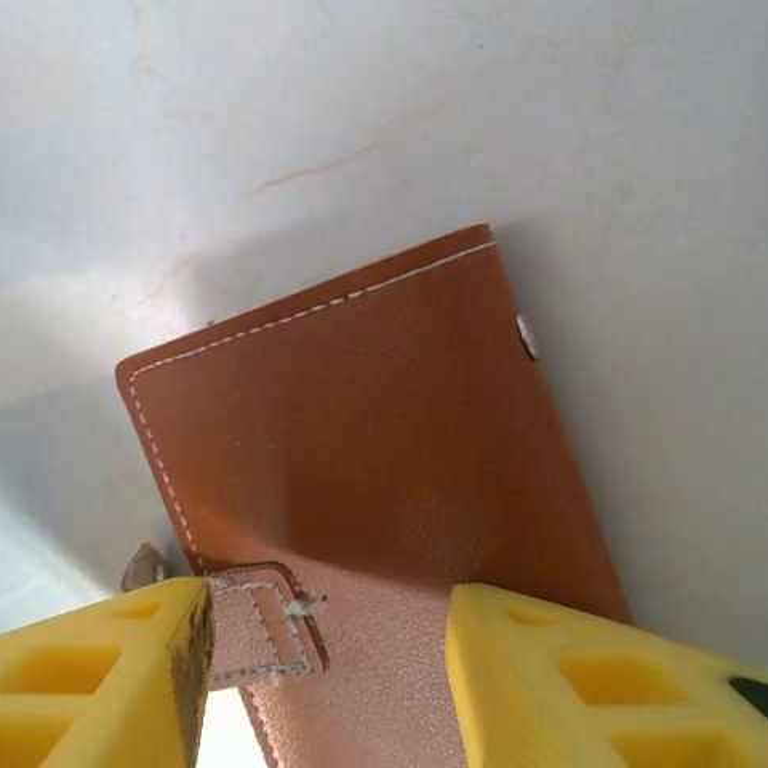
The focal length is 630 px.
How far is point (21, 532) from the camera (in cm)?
22.8
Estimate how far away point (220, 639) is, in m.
0.114
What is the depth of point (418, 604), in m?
0.097
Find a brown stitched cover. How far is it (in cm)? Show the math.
Pixel: (356, 432)
Edge pixels: (298, 294), (444, 670)
Apparent size = √((444 - 298)² + (670 - 294)²) = 403 px
True size ≈ 6.3 cm
Depth = focal length × true size / apparent size = 630 × 6.3 / 403 = 9.8 cm
